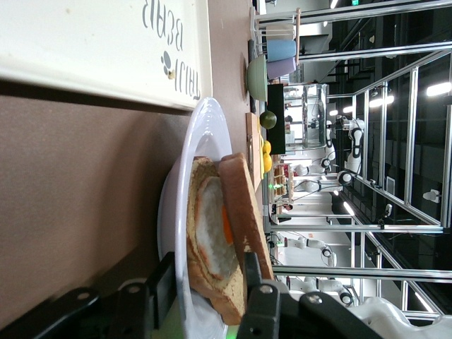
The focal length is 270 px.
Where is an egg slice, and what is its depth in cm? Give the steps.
Location: (214, 236)
Endpoints: (202, 182), (223, 278)
Span in pixels = sqrt((223 - 202)**2 + (278 - 182)**2) = 98 px
Real span ~ 8.7 cm
Distance = focal length * real span / span in pixels = 270 * 8.7 / 98 = 24.0 cm
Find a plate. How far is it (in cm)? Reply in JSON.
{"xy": [207, 139], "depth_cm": 25.8}
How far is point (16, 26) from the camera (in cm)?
9.4
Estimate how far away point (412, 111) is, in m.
2.167
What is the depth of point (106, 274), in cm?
14.1
